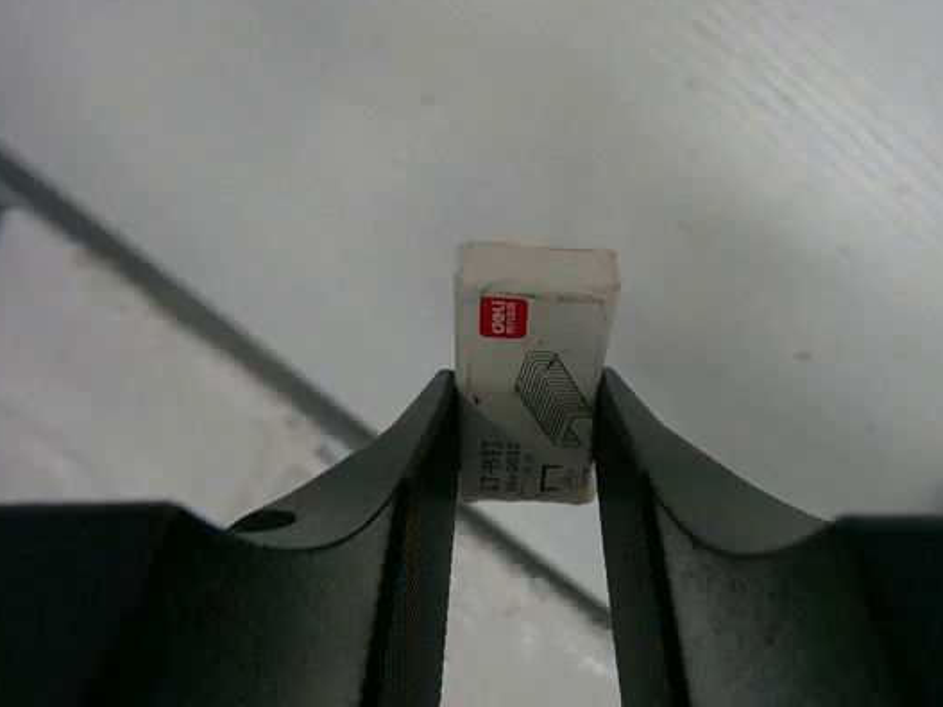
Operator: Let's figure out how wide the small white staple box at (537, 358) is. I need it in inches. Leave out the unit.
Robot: 1.1
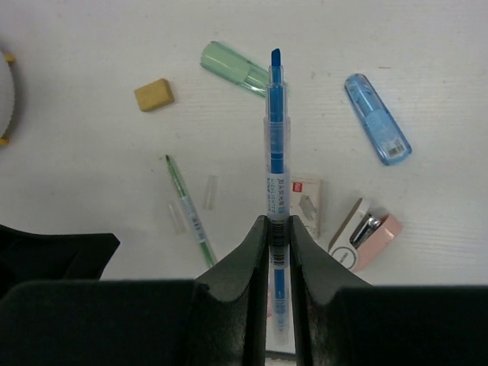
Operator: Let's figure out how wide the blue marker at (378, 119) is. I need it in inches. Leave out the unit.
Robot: 1.0
